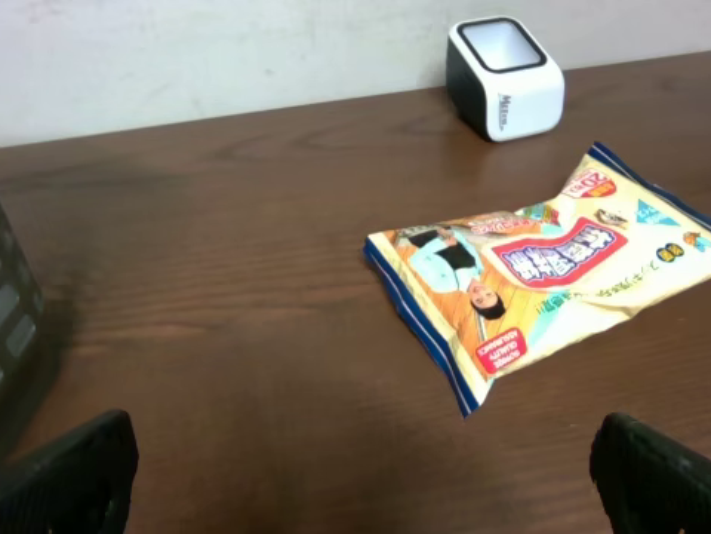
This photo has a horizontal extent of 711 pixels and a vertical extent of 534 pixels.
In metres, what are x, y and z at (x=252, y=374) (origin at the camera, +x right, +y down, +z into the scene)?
(-0.062, 0.065, 0.289)

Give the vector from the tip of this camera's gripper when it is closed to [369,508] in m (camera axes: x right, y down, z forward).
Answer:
(0.007, 0.080, 0.132)

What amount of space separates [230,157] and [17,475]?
457 mm

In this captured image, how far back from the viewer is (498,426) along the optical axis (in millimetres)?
254

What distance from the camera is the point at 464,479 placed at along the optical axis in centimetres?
23.4

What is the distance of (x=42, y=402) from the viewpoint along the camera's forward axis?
0.284 metres

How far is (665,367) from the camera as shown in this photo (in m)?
0.273

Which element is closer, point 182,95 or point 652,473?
point 652,473

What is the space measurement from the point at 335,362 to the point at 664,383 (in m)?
0.187

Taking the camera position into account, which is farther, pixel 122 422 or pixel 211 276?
pixel 211 276

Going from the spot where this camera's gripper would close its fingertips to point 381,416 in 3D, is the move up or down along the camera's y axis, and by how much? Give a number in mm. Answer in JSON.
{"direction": "down", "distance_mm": 48}

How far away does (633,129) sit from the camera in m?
0.486

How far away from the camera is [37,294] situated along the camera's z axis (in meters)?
0.284

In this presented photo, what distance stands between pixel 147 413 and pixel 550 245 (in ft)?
0.881

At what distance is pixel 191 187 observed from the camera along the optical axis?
1.495 feet

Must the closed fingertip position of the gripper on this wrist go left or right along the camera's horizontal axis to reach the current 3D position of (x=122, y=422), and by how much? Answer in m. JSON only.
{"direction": "left", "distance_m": 0.045}

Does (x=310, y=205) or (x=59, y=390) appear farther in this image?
(x=310, y=205)

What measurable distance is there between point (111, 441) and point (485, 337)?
22.9cm

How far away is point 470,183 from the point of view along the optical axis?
43.2cm

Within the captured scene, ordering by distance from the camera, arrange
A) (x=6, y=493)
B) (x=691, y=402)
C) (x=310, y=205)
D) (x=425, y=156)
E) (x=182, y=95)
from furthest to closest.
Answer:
1. (x=182, y=95)
2. (x=425, y=156)
3. (x=310, y=205)
4. (x=691, y=402)
5. (x=6, y=493)

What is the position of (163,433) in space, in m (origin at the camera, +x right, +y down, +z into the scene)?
(-0.105, 0.091, 0.263)

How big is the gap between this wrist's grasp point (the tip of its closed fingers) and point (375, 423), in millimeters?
173

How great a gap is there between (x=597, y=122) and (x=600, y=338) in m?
0.309

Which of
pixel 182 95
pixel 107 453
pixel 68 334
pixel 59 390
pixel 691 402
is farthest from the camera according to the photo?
pixel 182 95

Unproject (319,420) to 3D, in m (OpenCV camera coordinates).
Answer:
(-0.020, 0.084, 0.264)

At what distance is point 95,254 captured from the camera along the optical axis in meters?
0.387

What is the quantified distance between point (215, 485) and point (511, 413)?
15.9 centimetres
